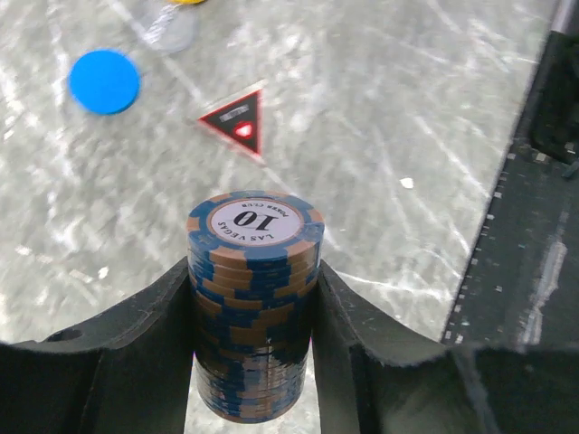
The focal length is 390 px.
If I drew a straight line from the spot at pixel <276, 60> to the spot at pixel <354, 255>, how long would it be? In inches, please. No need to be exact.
7 in

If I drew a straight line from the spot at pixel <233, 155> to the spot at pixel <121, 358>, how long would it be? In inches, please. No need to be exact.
10 in

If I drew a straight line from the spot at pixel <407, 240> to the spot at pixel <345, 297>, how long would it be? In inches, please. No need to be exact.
9 in

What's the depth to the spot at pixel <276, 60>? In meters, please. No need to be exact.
0.32 m

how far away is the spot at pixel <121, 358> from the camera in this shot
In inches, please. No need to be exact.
3 in

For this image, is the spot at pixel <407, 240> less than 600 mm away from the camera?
yes

